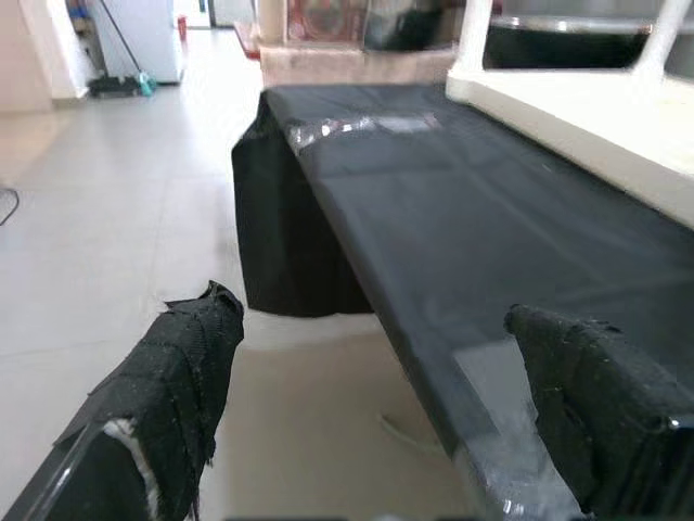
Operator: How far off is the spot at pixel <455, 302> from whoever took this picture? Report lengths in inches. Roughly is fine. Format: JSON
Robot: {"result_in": 10}
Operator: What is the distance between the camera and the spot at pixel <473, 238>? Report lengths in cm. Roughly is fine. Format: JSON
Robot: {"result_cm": 32}
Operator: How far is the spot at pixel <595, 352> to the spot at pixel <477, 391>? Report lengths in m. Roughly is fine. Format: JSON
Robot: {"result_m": 0.14}
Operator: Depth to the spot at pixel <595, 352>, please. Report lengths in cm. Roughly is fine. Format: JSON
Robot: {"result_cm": 7}
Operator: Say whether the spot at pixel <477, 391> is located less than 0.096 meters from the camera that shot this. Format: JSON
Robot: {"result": false}
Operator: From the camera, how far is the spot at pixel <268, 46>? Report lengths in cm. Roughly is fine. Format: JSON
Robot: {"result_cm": 101}
